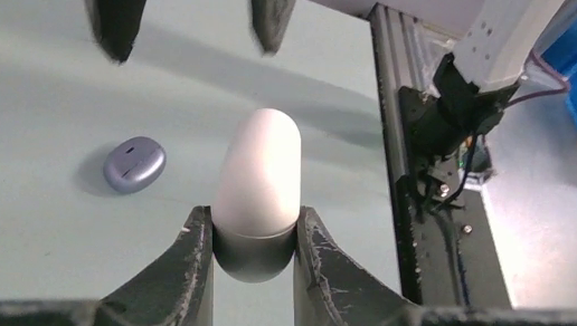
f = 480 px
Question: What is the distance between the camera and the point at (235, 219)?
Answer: Around 0.125 m

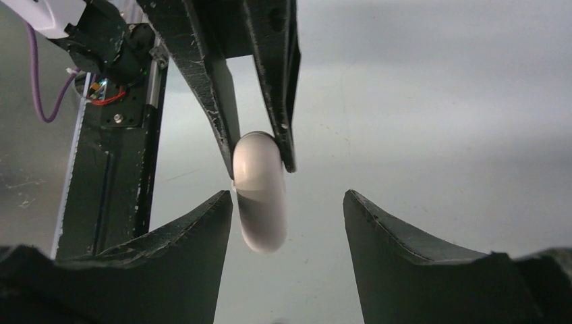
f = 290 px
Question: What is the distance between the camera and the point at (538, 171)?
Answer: Around 0.430 m

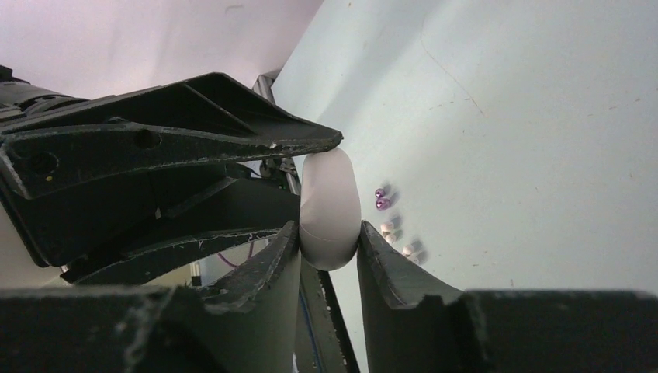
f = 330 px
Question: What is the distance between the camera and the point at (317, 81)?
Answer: Around 0.595 m

